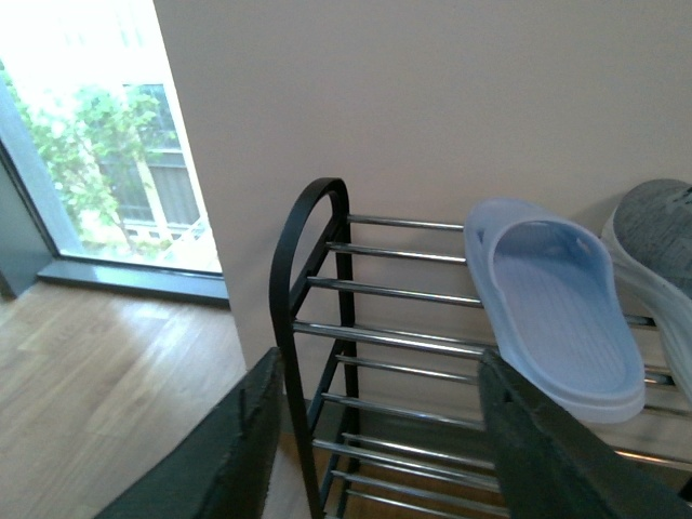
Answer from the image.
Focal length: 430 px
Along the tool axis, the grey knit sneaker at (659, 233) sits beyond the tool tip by 20 cm.
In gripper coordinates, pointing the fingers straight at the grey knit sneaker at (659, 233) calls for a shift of 22 cm right and 6 cm down.
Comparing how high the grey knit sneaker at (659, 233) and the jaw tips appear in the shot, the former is higher.
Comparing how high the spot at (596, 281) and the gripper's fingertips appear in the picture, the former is higher.
